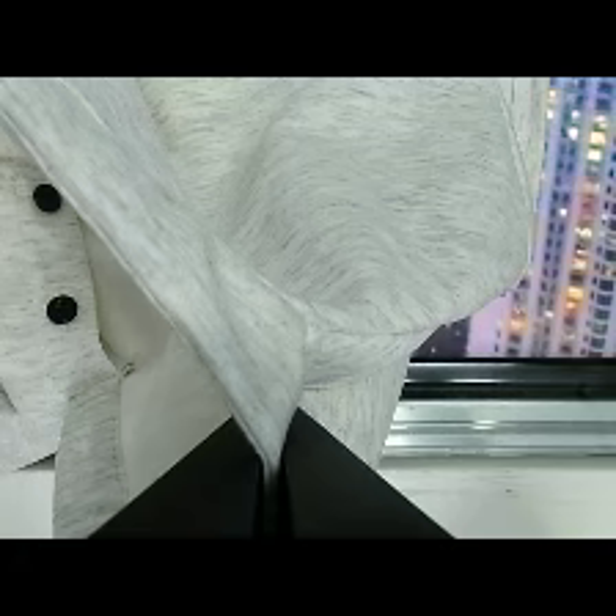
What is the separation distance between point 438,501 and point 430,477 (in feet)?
0.07

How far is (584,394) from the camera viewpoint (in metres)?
0.41

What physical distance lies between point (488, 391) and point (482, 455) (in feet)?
0.15

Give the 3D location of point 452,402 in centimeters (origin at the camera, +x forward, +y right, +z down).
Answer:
(40.8, 12.0, 4.0)

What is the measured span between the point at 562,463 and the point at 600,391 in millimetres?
54

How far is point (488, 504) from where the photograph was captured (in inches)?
16.87

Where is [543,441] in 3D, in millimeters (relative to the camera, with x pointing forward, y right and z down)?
(415, 181, 65)

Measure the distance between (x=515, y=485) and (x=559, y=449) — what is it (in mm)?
37

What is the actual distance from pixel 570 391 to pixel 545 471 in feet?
0.19

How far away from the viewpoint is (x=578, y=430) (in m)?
0.41

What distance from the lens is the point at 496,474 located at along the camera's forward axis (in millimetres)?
422

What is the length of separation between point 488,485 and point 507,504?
0.066 ft

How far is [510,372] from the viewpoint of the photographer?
402mm

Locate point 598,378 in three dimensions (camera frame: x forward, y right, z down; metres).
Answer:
(0.401, 0.210, 0.023)

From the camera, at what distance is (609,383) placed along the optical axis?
1.318ft

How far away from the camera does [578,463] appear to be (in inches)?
16.49

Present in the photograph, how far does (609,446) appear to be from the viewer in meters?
0.41

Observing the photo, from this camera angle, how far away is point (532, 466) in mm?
420
